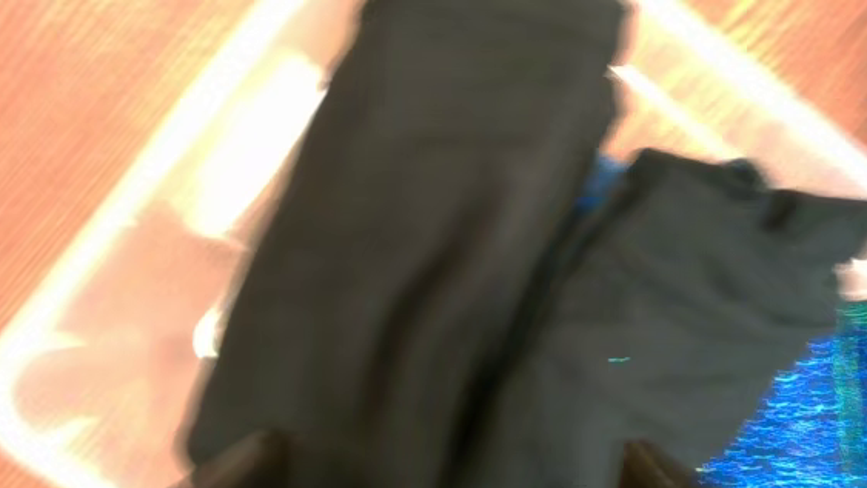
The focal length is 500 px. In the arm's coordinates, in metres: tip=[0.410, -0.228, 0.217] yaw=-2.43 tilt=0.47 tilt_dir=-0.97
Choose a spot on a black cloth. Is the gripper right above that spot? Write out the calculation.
Black cloth: pixel (467, 113)
Spot straight below the gripper: (436, 371)
Error right in the picture ≈ 0.010 m
Error up in the picture ≈ 0.098 m
Picture right, in the arm's axes = (cos(yaw), sin(yaw)) = (cos(-2.43), sin(-2.43)) = (-0.757, -0.653)
Picture up, in the arm's axes = (-sin(yaw), cos(yaw)) = (0.653, -0.757)
Move = error right * picture right + error up * picture up = 0.010 * (-0.757, -0.653) + 0.098 * (0.653, -0.757) = (0.056, -0.081) m
Goal = tip + move = (0.410, -0.228) + (0.056, -0.081) = (0.466, -0.309) m
Length of the move = sqrt(0.056^2 + (-0.081)^2) = 0.098 m
Lined up (within 0.02 m)? 0.098 >= 0.02, so no
